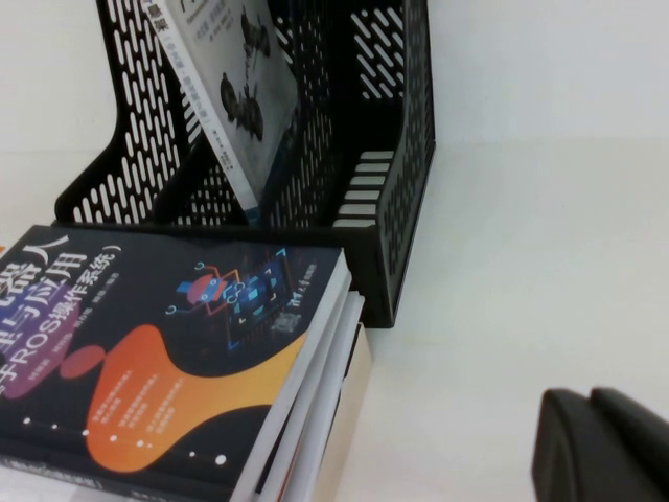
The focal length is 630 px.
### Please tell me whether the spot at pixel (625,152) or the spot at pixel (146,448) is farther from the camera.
the spot at pixel (625,152)

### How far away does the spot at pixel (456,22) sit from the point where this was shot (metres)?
~0.551 m

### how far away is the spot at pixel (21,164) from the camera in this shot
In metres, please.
~0.727 m

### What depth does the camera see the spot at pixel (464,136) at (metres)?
~0.617 m

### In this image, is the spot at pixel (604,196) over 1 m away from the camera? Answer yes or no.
no

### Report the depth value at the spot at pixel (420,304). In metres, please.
~0.469 m

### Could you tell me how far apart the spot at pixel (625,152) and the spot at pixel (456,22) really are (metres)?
~0.188 m

